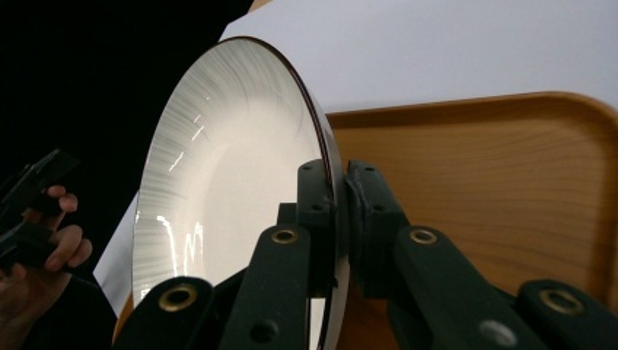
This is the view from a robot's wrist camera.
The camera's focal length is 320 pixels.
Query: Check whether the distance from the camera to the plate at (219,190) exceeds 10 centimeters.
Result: Yes.
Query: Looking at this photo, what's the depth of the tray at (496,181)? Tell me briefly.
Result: I'd estimate 15.3 centimeters.
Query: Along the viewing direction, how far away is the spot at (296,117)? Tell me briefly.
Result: That's 13.4 centimeters.
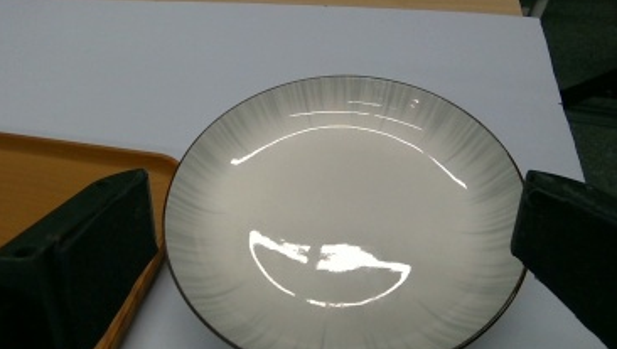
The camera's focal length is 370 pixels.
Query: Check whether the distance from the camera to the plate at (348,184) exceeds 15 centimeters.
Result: Yes.
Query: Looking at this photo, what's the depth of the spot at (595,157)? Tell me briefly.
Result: I'd estimate 103.3 centimeters.
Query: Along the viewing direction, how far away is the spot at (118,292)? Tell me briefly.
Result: That's 7.3 centimeters.
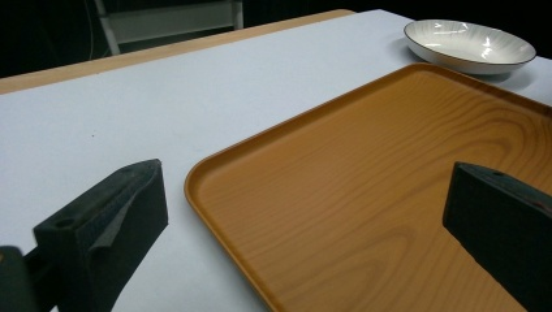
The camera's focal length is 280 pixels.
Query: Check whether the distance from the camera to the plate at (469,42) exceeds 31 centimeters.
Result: Yes.
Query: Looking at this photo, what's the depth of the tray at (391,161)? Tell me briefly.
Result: I'd estimate 25.4 centimeters.
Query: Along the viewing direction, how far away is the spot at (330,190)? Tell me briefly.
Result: That's 22.6 centimeters.
